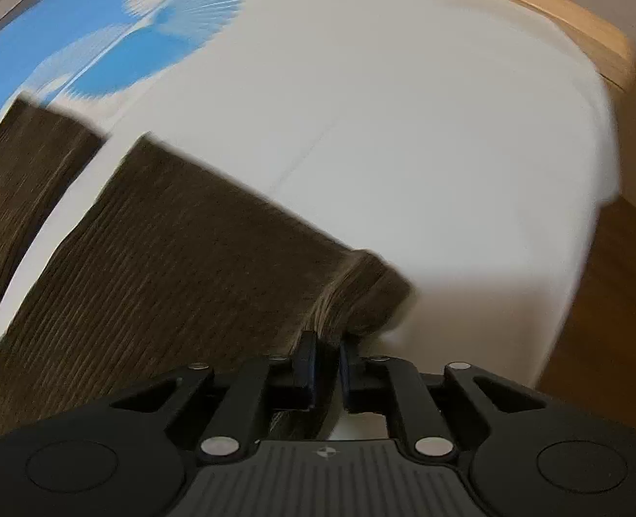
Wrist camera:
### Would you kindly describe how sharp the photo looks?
The photo looks somewhat soft and slightly blurry.

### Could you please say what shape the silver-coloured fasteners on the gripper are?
Round, like small discs

### Which one is more in the foreground, the white bedsheet near (404, 124) or the surface at (324, 36)?
white bedsheet near (404, 124)

### How far off is the surface at (268, 51) from whoever took this picture in inches? Number only.
11.0

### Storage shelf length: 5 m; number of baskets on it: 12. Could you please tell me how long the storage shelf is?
The storage shelf is 5 m long.

### So which is further, the surface at (59, 188) or the surface at (145, 226)?
surface at (59, 188)

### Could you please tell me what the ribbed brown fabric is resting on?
It is resting on a smooth white cloth-like surface with a blue printed design in one corner.

### What's the depth of the surface at (584, 109) in this frame in inches? Number only.
8.4

